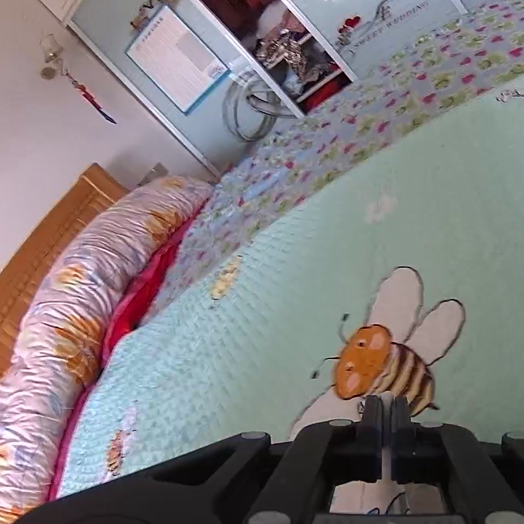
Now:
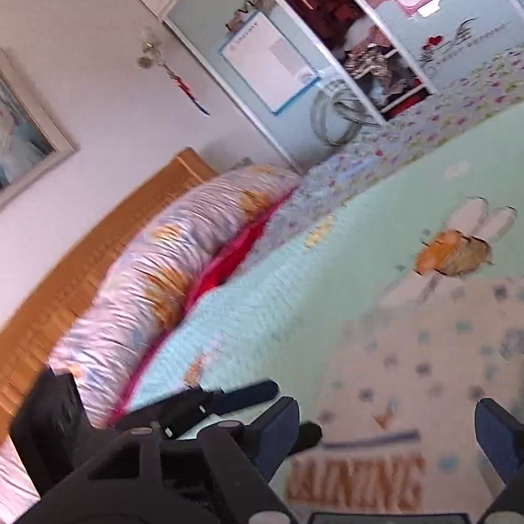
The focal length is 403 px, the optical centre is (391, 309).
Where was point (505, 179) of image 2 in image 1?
[446, 240]
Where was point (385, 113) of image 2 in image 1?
[300, 104]
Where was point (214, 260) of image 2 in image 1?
[124, 297]
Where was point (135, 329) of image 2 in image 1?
[53, 394]
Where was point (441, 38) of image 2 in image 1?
[359, 19]
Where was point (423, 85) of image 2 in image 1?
[340, 70]
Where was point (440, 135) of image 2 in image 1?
[357, 145]
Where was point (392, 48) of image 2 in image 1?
[306, 33]
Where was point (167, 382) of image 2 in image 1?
[92, 453]
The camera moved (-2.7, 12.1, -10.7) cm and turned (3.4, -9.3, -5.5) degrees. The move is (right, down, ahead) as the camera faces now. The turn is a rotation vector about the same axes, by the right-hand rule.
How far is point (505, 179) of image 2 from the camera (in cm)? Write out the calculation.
Same point in image 1: (446, 240)
Lens distortion: too large to triangulate
Estimated depth ≈ 44.3 cm
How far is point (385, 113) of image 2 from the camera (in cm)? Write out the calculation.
Same point in image 1: (300, 104)
Lens distortion: too large to triangulate
Estimated depth ≈ 223.4 cm
